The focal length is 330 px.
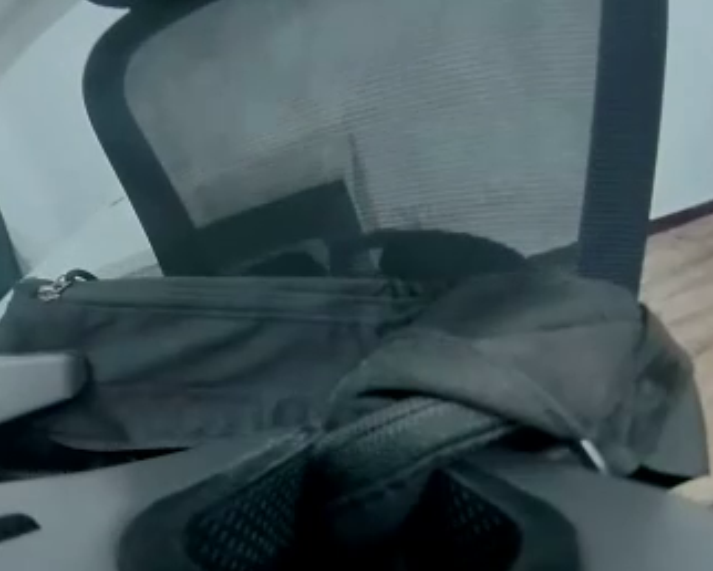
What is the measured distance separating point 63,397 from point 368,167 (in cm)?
28.8

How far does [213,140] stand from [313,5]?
0.521 ft

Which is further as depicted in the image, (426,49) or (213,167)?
(213,167)

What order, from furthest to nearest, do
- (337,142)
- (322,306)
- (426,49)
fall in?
(337,142), (426,49), (322,306)

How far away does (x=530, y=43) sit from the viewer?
0.723 feet

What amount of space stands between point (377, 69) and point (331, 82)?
0.042 meters

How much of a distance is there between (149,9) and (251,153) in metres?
0.177

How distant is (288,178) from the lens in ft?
1.024

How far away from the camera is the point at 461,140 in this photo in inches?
10.74

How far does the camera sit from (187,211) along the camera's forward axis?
33.9 centimetres

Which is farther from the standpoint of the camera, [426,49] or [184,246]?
[184,246]

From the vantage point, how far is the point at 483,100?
252 mm

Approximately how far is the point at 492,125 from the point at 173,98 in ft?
1.012

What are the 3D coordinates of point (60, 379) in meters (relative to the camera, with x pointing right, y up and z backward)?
(-0.154, -0.051, -0.138)

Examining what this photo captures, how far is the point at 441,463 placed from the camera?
85mm

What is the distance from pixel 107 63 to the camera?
25.6cm

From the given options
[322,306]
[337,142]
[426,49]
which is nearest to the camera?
[322,306]

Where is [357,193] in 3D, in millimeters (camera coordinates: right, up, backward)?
(1, 88, -312)

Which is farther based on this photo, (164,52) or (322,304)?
(164,52)

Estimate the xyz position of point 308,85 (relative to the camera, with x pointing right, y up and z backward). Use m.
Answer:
(-0.042, 0.178, -0.266)

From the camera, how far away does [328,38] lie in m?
0.243

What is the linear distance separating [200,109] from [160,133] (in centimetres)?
5.7

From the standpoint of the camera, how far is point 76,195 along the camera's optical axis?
795mm
